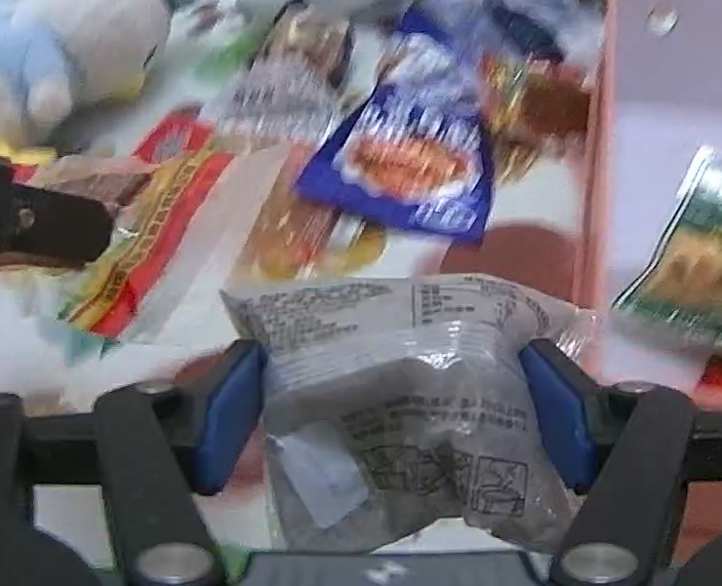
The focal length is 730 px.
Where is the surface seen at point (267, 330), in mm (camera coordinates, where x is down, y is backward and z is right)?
(7, -138, -18)

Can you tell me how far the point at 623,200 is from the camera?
0.41m

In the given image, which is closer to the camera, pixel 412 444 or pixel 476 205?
pixel 412 444

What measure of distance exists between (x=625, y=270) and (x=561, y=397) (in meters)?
0.29

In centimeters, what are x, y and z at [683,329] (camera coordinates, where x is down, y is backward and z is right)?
(2.1, -32.9, 15.6)

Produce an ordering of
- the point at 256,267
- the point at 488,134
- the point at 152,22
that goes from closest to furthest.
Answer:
the point at 256,267, the point at 488,134, the point at 152,22

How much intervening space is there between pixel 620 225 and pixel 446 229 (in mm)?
101

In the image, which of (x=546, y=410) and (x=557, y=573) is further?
(x=546, y=410)

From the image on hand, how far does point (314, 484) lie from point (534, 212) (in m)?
0.32

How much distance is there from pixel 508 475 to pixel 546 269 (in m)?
0.28

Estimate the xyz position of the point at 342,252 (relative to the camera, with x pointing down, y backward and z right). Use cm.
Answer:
(-2.3, -40.9, -1.0)

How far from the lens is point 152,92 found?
543 mm

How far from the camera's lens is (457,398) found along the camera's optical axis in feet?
0.42

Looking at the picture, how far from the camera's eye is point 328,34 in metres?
0.50

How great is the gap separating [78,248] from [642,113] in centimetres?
41.3

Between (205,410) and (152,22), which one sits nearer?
(205,410)

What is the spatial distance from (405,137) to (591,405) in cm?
36.3

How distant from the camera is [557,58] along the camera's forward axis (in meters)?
0.48

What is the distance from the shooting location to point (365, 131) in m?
0.45

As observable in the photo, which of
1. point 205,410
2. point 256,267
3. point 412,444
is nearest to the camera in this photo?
point 205,410

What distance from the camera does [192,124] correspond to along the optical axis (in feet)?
1.61

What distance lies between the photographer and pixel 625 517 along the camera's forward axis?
0.218 feet

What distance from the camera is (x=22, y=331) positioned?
1.253 ft
